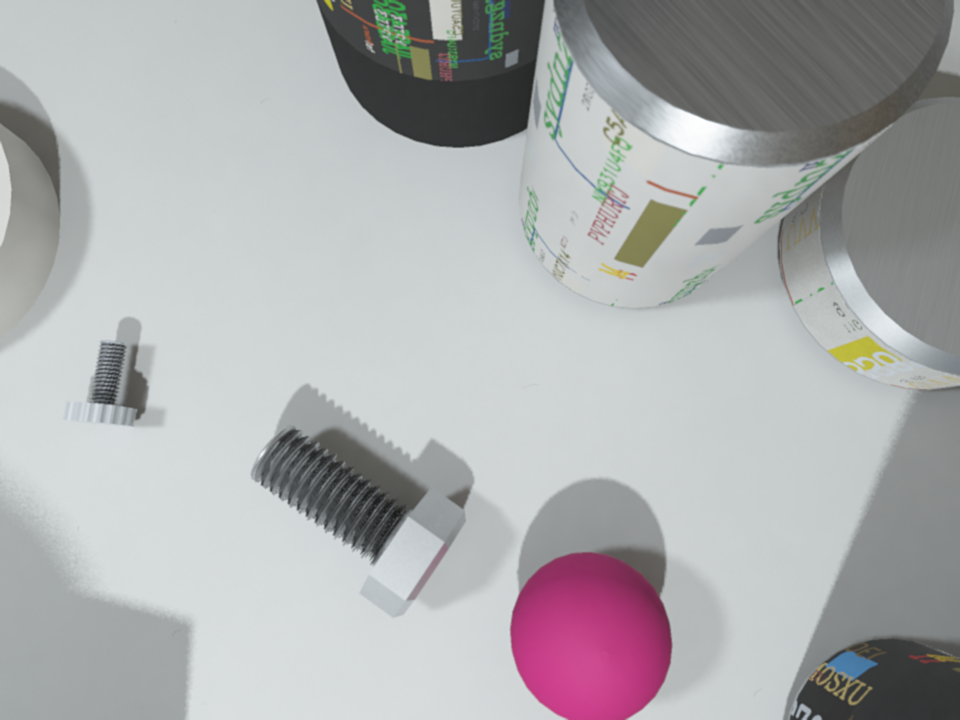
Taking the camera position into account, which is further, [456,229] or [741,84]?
[456,229]

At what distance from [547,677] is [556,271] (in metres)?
0.12

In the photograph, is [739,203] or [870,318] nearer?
[739,203]

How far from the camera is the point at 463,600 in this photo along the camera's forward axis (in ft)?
0.68

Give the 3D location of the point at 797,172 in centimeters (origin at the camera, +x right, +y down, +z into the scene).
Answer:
(5.7, -3.4, 12.2)

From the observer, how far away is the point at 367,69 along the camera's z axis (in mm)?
201

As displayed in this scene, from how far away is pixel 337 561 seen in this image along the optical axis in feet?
0.68

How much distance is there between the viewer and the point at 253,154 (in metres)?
0.23

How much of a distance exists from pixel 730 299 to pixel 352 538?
0.14 metres

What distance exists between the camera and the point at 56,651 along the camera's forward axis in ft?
0.67

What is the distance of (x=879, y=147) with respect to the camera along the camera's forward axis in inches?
7.64

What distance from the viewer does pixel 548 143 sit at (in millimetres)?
156

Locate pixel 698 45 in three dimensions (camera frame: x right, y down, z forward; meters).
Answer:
(0.038, -0.055, 0.117)

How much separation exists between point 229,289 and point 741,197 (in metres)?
0.16

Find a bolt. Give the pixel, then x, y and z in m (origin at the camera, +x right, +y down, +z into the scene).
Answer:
(362, 516), at (-0.033, 0.044, 0.189)

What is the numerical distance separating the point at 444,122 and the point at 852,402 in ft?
0.52

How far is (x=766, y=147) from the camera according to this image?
11.5cm

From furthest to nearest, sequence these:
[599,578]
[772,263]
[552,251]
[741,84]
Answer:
1. [772,263]
2. [552,251]
3. [599,578]
4. [741,84]
